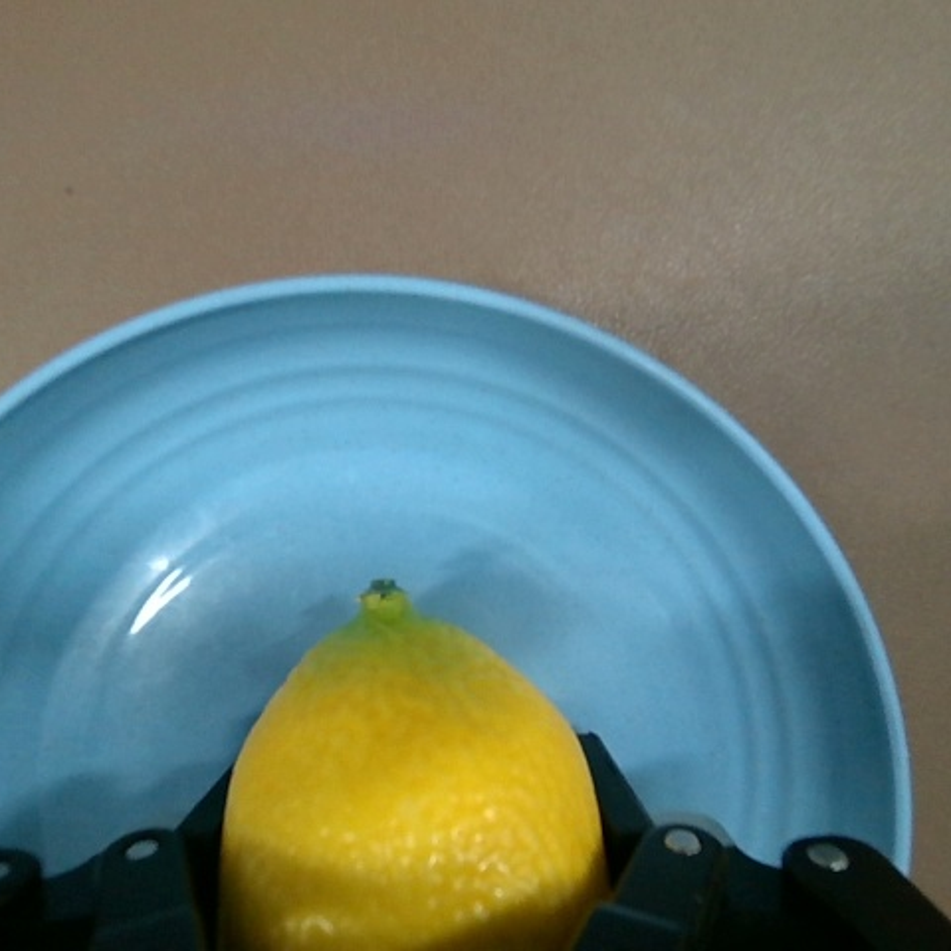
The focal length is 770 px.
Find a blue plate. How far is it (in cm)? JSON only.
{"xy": [94, 585], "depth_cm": 14.2}
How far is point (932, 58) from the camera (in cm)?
15.5
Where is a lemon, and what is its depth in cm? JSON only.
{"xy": [411, 807], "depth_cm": 9.9}
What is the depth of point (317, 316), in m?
0.130
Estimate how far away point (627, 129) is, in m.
0.153
